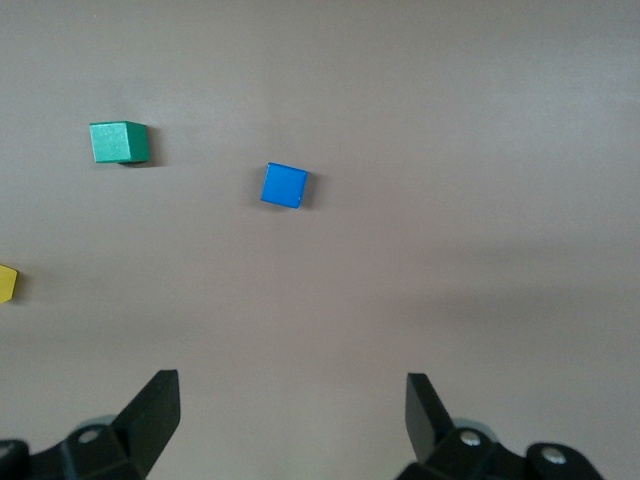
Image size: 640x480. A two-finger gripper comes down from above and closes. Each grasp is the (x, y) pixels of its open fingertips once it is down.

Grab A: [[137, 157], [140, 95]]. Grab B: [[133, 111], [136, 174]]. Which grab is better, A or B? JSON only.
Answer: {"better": "B", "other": "finger_hits_object"}

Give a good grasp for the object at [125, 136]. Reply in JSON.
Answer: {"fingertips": [[118, 116], [129, 170]]}

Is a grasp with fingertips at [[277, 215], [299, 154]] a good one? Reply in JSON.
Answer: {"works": true}

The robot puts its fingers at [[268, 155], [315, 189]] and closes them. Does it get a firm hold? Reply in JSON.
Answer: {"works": true}

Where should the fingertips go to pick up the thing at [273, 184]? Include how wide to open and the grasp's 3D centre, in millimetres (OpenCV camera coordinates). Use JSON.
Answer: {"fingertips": [[259, 178], [313, 191]], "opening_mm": 70, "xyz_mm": [-46, -72, 494]}

